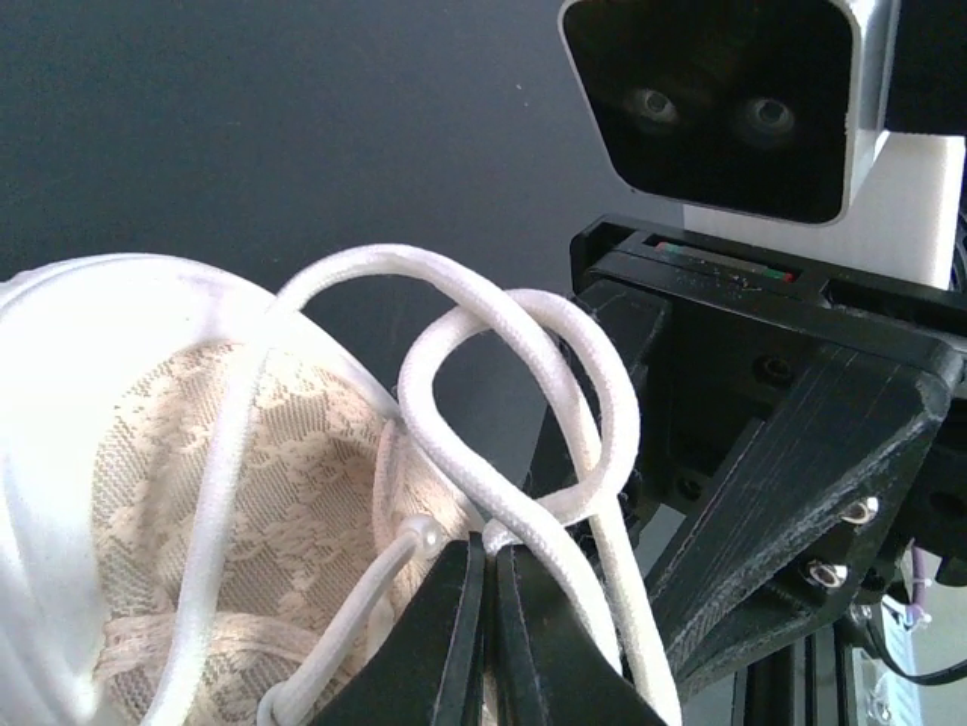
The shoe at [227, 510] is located 43 millimeters from the end effector's fingertips.
